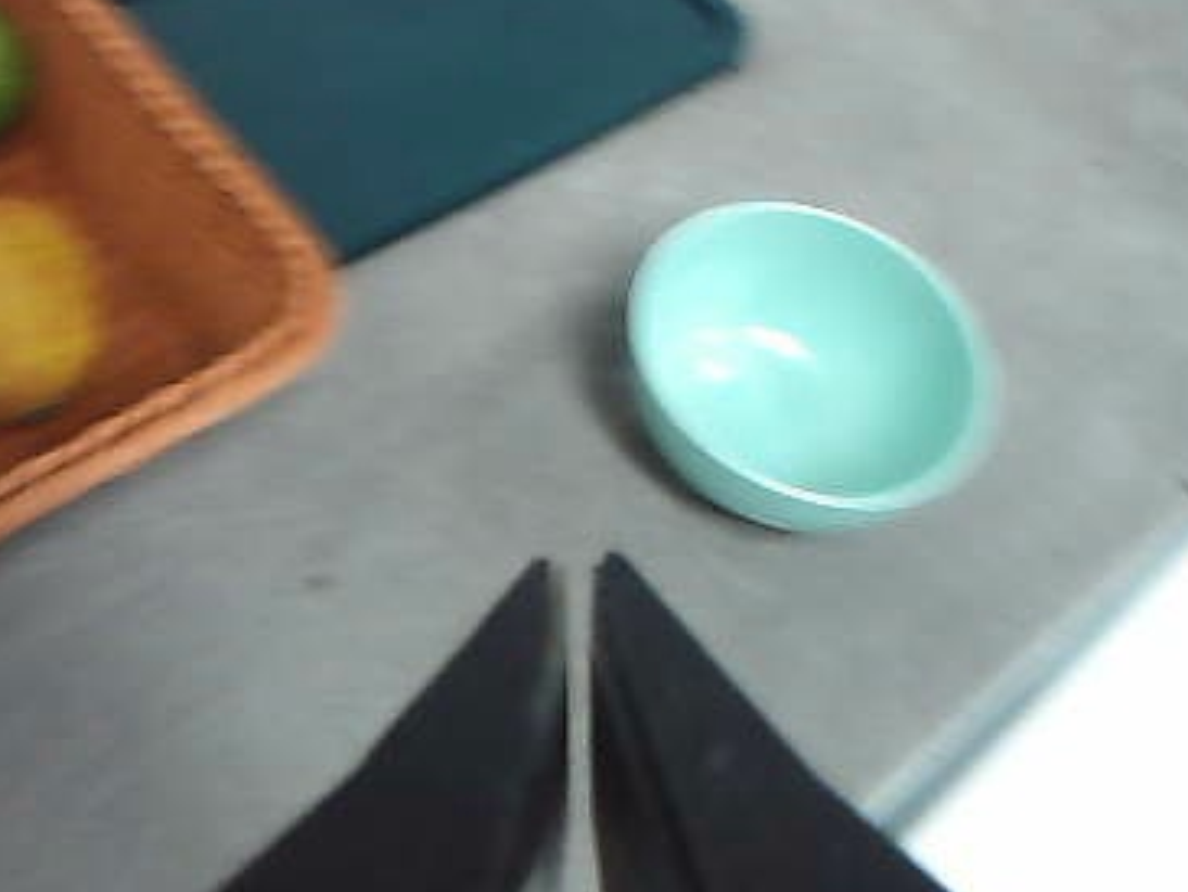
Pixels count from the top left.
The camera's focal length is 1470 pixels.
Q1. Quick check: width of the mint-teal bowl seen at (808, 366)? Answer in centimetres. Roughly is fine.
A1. roughly 12 cm

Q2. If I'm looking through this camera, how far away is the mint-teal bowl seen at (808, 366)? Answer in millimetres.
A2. roughly 528 mm

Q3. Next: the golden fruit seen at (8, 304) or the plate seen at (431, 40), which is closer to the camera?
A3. the golden fruit

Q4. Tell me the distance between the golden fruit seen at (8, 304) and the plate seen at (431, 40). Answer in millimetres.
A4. roughly 231 mm

